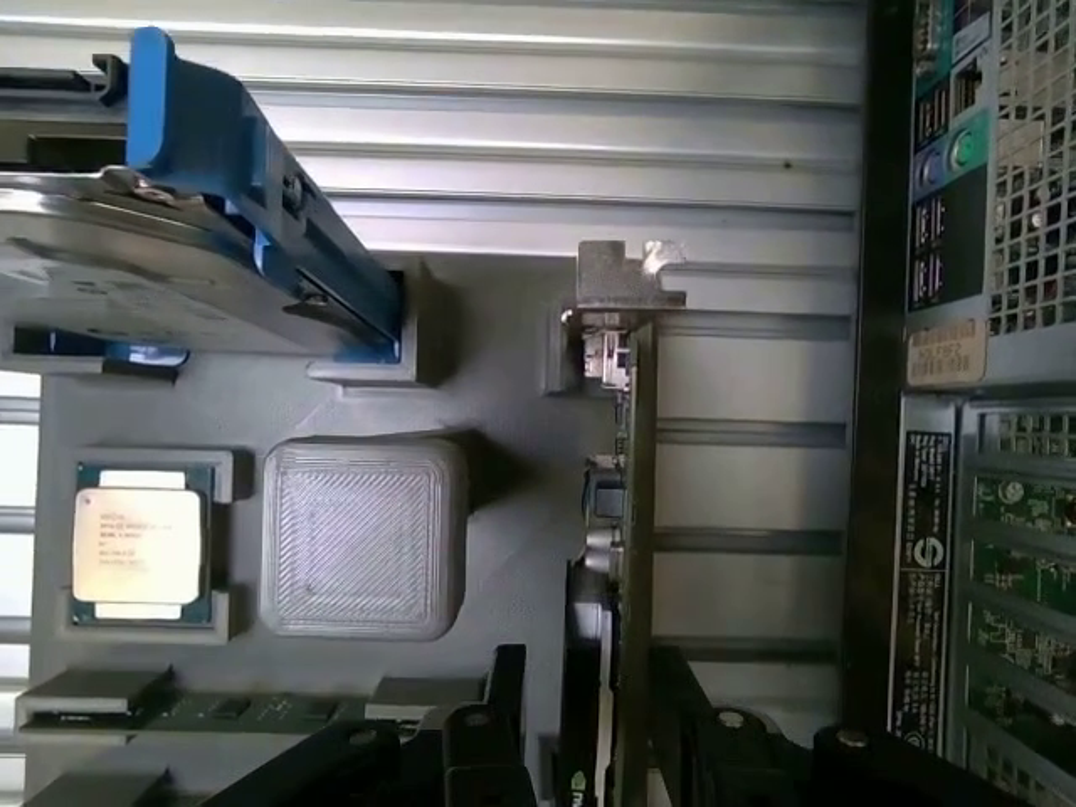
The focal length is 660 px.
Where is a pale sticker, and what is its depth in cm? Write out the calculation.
Position in the image: (947, 353)
Endpoints: (946, 323), (946, 384)
Span in pixels = 384 - 323 = 61 px
Real span ≈ 1.9 cm
Depth = focal length * real span / span in pixels = 660 * 1.9 / 61 = 20.6 cm
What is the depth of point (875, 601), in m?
0.222
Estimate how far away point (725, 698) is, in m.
0.237
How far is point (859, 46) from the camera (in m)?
0.242
